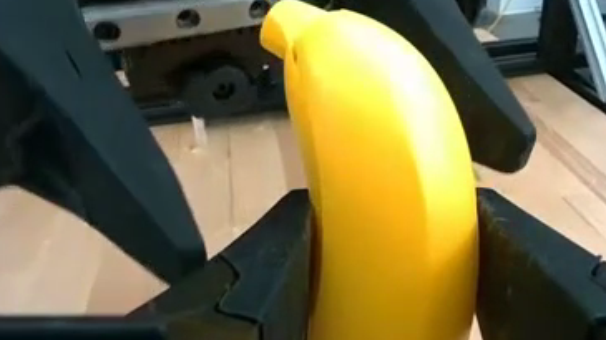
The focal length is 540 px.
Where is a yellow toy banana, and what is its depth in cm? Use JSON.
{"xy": [372, 108], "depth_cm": 9.0}
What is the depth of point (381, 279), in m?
0.086
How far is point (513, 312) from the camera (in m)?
0.078
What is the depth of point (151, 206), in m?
0.087
